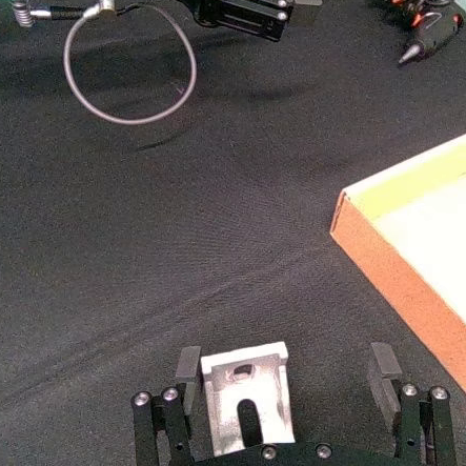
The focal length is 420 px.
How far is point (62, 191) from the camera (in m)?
0.269
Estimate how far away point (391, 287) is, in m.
0.225
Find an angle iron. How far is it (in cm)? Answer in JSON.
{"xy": [243, 394], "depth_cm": 19.1}
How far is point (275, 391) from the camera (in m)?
0.188
